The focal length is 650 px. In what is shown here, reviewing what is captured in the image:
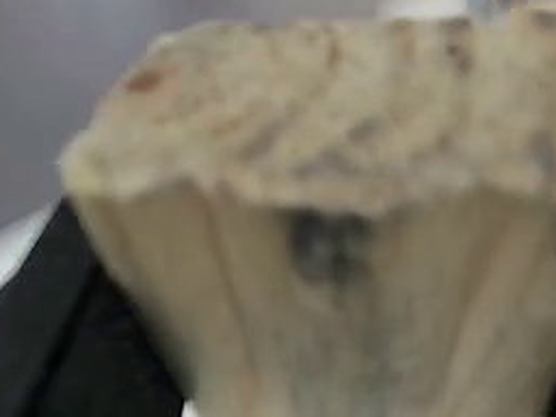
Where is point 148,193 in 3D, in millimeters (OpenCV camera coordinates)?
(-12, -2, 61)

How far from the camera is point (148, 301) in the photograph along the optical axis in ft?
0.225

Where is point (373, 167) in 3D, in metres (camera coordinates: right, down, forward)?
(0.009, -0.004, 0.060)

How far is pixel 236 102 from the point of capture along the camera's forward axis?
0.221ft

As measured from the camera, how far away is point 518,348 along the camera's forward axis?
0.217 feet

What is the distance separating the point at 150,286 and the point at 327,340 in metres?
0.018

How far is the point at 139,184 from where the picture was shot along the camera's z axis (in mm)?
61

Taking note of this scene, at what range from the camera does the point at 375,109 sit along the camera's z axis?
0.065m

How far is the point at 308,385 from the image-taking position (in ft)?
0.233

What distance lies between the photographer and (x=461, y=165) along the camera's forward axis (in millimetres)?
59

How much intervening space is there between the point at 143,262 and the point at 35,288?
0.034 ft

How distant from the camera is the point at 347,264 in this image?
0.061 metres

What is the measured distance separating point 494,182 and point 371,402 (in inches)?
1.10

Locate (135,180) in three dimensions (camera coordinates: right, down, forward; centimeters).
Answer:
(-1.3, -0.3, 6.2)

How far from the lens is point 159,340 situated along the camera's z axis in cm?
7.3
